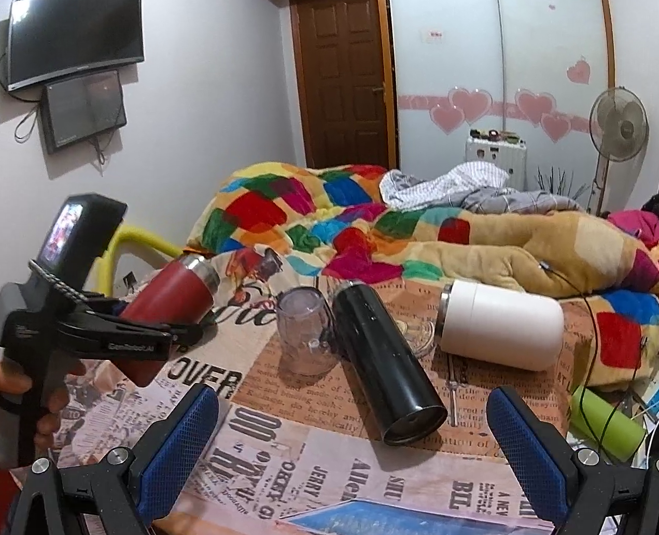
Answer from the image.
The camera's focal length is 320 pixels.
Not the pixel distance, the real one: how far is the spot at pixel [113, 256] from the spot at pixel [184, 156] (cm)? Digits only.
=> 72.9
What distance separates the spot at pixel [332, 520] from the camera (cm)? Digits only.
=> 20.9
Is the spot at pixel [141, 409] more in the foreground than the spot at pixel [527, 332]?
=> Nope
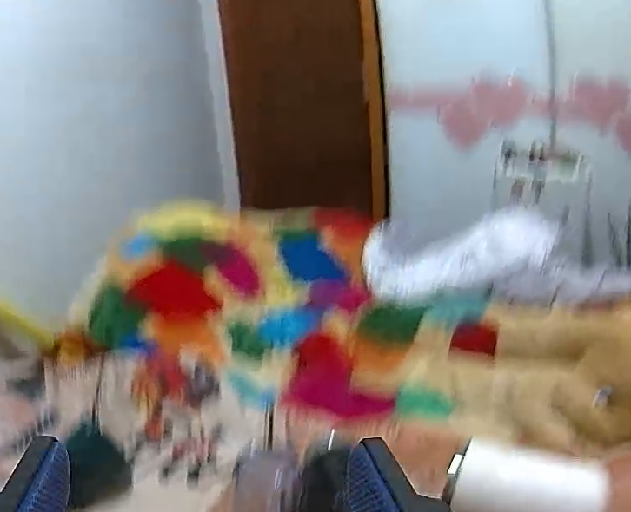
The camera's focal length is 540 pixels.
Not the pixel distance, the real one: how far is the spot at pixel [614, 193] from the spot at pixel [344, 285] (cm)? Digits only.
=> 149.3
What distance separates the spot at pixel [614, 193] from the camera (cm)? Digits only.
=> 198.6
Is the spot at pixel [330, 26] more in the foreground than the spot at pixel [539, 398]?
=> Nope
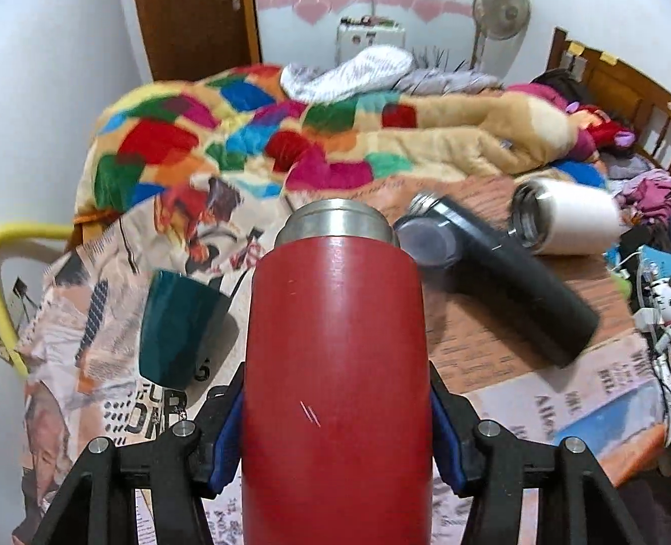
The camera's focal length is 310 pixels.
Not the pixel distance, the real one: how far is the spot at pixel [123, 247] from the spot at pixel [251, 209] (cm)? Digits only.
=> 26.8
What distance separates the spot at pixel [287, 445] from the camera (cm)? Digits only.
=> 6.9
Is the spot at pixel [82, 336] more in the foreground than the spot at pixel [123, 247]?
=> Yep
